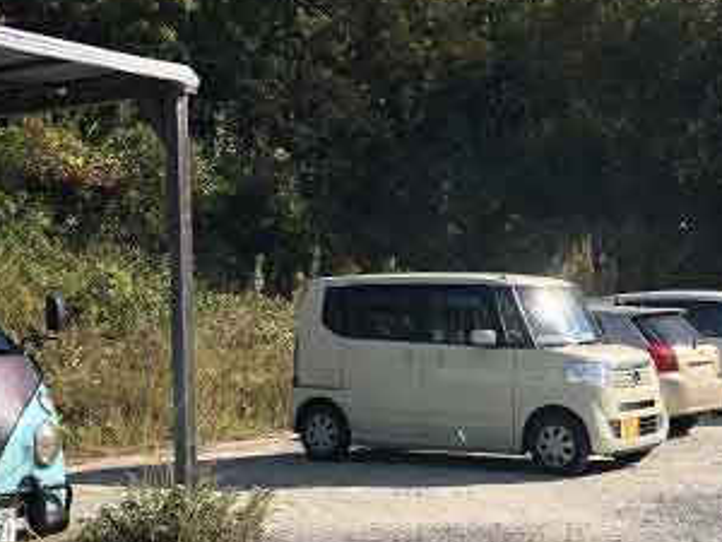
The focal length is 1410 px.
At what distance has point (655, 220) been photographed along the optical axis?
28.4 meters

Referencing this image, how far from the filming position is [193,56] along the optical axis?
26.4 metres

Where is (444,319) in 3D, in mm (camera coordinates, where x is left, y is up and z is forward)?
(-747, -433, 12707)

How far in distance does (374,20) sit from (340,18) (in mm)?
806

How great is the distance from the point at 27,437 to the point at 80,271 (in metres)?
11.4

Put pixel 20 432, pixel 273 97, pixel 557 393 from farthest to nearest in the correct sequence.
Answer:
pixel 273 97 → pixel 557 393 → pixel 20 432

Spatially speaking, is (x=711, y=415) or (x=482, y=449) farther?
(x=711, y=415)

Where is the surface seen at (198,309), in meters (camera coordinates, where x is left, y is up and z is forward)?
(2.12, -0.52, 19.00)

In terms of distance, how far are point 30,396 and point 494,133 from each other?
21889mm

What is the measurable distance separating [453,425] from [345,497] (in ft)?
5.86

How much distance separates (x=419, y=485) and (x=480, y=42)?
700 inches

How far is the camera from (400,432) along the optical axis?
12.9 metres

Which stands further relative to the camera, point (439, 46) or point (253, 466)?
point (439, 46)

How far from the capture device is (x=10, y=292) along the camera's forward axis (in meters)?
18.1

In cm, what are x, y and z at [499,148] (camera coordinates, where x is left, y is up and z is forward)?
(-284, 250, 2904)

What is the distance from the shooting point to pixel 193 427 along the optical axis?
9.78 metres

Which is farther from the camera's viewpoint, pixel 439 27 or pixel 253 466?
pixel 439 27

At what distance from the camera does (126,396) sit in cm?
1508

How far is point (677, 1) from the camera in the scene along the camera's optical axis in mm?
28032

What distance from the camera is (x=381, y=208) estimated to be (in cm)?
2782

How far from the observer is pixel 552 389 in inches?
474

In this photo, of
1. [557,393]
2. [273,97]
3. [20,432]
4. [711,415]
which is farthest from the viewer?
[273,97]

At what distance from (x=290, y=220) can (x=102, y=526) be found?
54.6 feet
